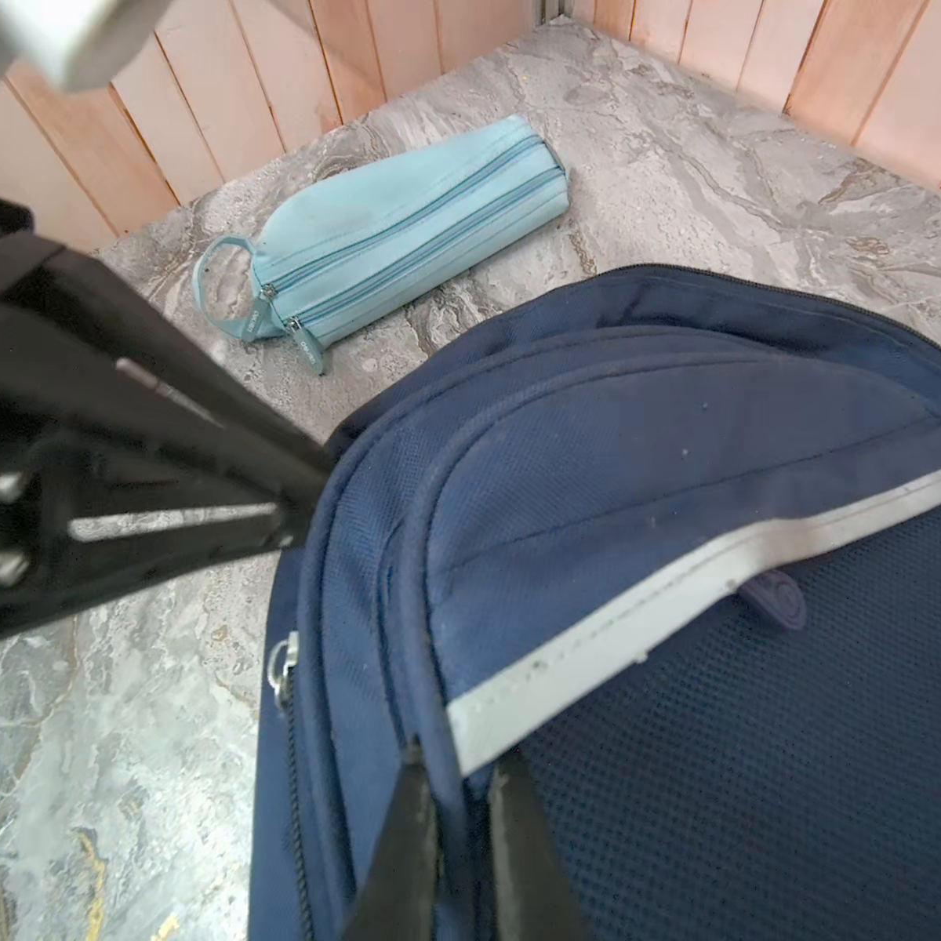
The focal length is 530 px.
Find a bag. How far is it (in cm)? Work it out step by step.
Location: (396, 223)
Edges: (229, 333), (533, 131)
Apparent span = √((533 − 229)² + (333 − 131)²) = 365 px
Real span ≈ 24.5 cm
Distance from the camera = focal length × real span ÷ apparent span = 530 × 24.5 ÷ 365 = 35.6 cm
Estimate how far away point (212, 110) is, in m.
0.496
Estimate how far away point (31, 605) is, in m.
0.114
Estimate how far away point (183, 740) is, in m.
0.247
